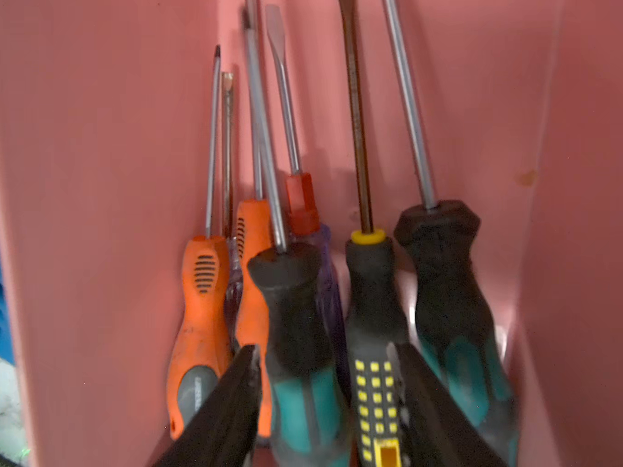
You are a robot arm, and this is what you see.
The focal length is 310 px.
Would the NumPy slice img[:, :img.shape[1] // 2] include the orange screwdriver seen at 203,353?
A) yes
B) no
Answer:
A
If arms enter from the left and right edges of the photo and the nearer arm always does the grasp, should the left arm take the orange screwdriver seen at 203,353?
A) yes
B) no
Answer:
A
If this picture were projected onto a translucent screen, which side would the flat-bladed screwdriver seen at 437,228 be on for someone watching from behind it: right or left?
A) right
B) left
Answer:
B
